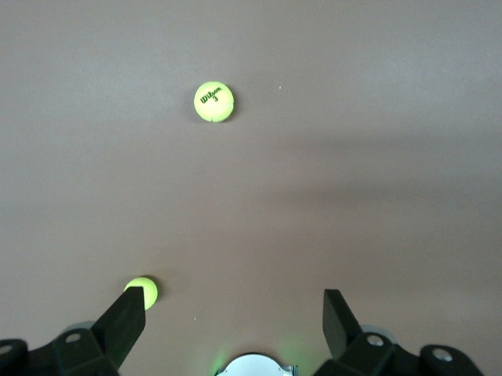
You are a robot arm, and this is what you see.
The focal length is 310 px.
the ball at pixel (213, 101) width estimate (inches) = 2.6
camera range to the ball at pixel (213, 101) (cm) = 50.5
